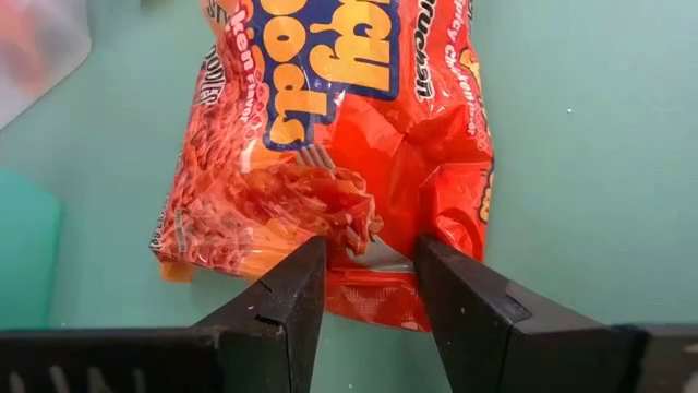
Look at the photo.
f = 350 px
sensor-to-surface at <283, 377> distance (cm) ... 5.6
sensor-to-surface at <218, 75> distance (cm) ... 13.9
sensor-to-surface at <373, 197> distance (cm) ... 10.5
